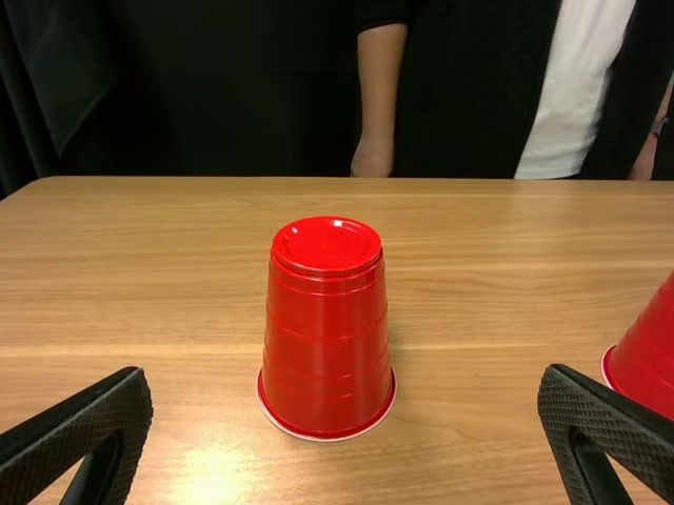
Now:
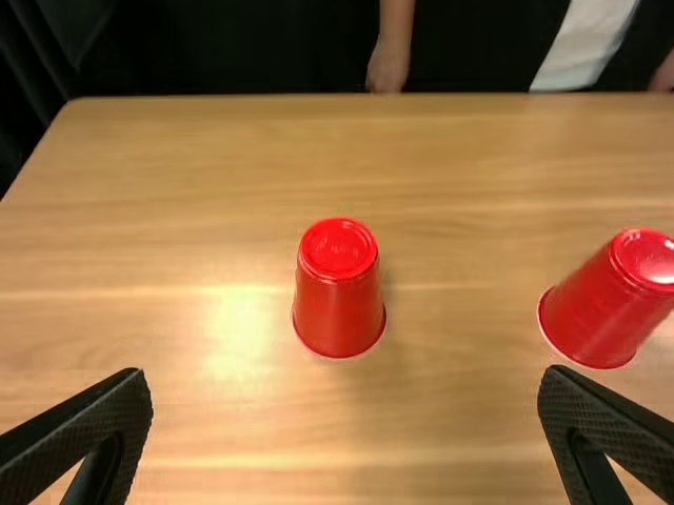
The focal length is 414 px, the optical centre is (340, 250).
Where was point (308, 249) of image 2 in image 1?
[286, 246]
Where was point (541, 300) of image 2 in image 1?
[605, 359]
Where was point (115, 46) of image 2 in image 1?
[104, 133]
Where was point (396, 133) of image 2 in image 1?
[391, 205]
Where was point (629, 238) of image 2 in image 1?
out of view
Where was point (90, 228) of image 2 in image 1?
[12, 282]
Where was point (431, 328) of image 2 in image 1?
[460, 397]
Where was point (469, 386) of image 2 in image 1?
[533, 480]
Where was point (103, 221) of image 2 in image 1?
[33, 275]
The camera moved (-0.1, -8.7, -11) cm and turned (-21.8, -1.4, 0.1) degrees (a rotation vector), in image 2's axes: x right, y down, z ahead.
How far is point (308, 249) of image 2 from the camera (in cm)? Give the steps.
In image 1: (286, 246)
Lens distortion: small
With the camera's turn undone = (286, 246) rotated by (21.8, 1.4, -0.1) degrees = (292, 80)
Parallax in y = 80 - 249 = -169 px
Pixels from centre = 80 - 250 = -170 px
Depth = (focal length × move down - pixels from centre × move ahead) / parallax = (414 × (-8.7) - (-170) × (-11)) / (-169) = (-3601.8 - 1870) / (-169) = -5471.8 / (-169) = 32.4 cm
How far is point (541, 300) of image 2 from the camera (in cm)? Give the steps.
In image 1: (605, 359)
Lens distortion: small
With the camera's turn undone = (605, 359) rotated by (21.8, 1.4, -0.1) degrees = (612, 199)
Parallax in y = 199 - 300 = -101 px
Pixels from centre = 199 - 250 = -51 px
Depth = (focal length × move down - pixels from centre × move ahead) / parallax = (414 × (-8.7) - (-51) × (-11)) / (-101) = (-3601.8 - 561) / (-101) = -4162.8 / (-101) = 41.2 cm
